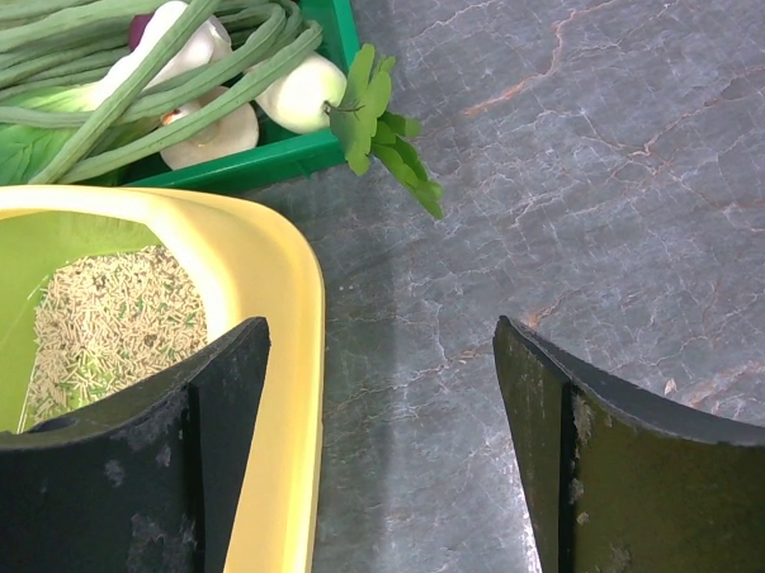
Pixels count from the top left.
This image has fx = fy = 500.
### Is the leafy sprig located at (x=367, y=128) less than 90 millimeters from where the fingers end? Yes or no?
No.

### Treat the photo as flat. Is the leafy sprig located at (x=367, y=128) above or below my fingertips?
Above.

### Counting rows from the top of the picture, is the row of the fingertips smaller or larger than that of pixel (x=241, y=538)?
Smaller.

